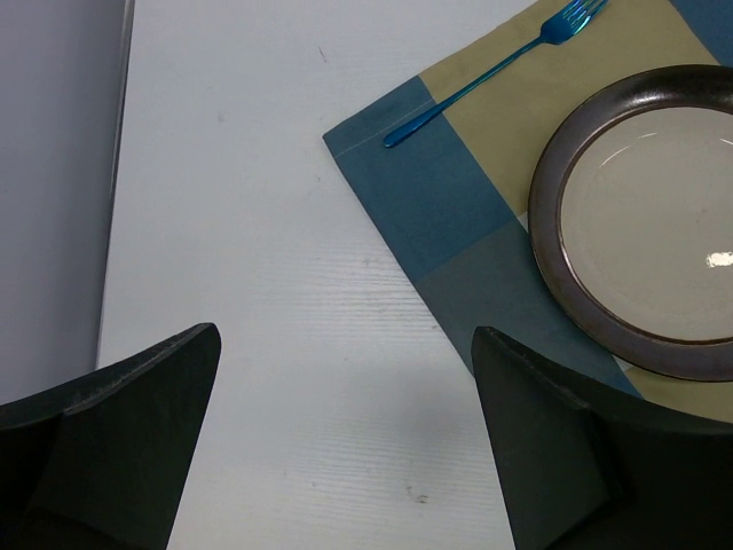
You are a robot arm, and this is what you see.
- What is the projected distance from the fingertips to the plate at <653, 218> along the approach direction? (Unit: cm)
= 16.2
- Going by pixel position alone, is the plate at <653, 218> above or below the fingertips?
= above
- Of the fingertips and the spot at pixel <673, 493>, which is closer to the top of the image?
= the fingertips
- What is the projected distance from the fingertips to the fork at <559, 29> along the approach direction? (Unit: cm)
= 30.7
